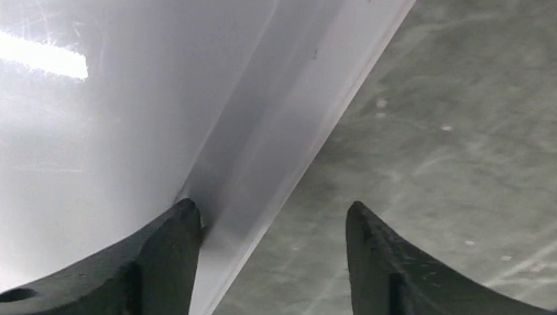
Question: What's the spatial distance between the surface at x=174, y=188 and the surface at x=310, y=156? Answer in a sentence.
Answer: From the surface at x=174, y=188 to the surface at x=310, y=156 it is 0.046 m.

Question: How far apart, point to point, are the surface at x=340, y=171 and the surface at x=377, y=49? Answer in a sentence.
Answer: The distance separating the surface at x=340, y=171 and the surface at x=377, y=49 is roughly 0.044 m.

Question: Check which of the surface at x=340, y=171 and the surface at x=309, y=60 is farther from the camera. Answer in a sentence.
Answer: Comparing the surface at x=309, y=60 and the surface at x=340, y=171, the more distant object is the surface at x=340, y=171.

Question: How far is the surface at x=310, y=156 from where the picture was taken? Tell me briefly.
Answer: The scene depth at the surface at x=310, y=156 is 0.157 m.

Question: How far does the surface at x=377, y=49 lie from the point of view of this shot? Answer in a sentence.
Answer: The range from the camera to the surface at x=377, y=49 is 0.139 m.

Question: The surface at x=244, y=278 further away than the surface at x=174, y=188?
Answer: Yes.

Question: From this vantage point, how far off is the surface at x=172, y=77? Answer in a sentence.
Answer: From where the picture was taken, the surface at x=172, y=77 is about 0.135 m away.

